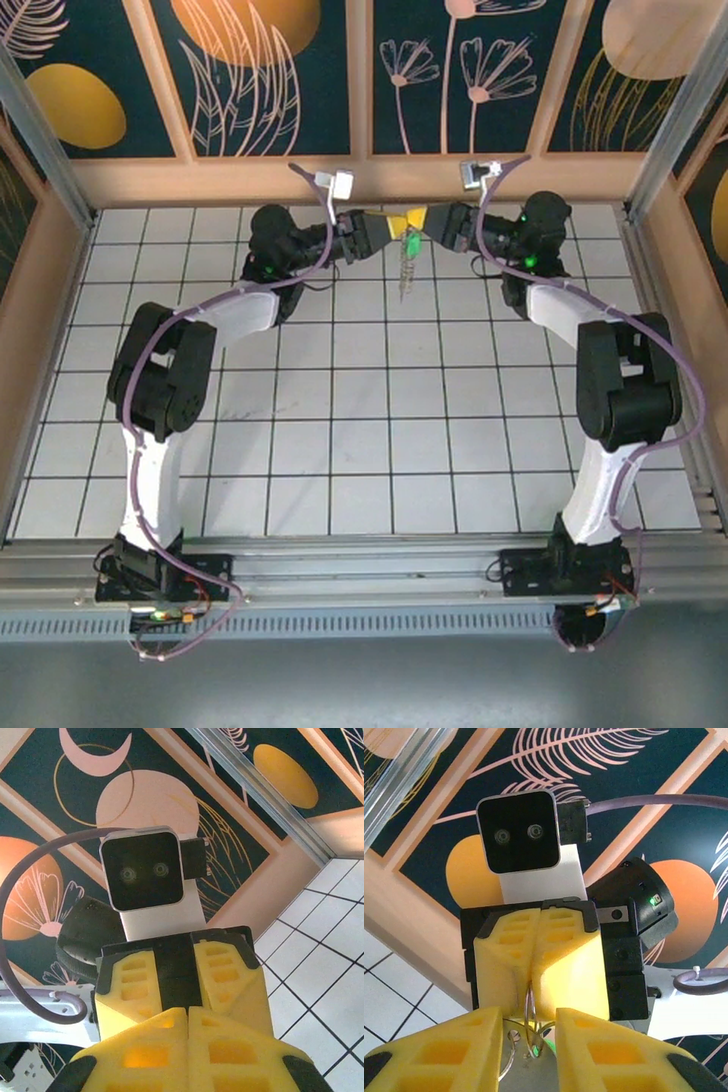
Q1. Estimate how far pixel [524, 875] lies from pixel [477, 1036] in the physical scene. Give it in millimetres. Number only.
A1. 128

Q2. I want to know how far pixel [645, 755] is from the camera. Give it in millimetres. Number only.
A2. 604

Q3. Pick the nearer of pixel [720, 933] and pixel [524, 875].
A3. pixel [524, 875]

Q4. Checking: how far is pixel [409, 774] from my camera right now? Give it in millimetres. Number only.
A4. 574

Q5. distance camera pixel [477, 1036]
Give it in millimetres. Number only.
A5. 70

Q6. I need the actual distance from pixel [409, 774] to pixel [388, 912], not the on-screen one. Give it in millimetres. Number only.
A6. 294

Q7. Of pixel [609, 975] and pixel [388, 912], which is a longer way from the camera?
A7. pixel [388, 912]

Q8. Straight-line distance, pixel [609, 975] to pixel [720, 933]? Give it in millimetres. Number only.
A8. 625

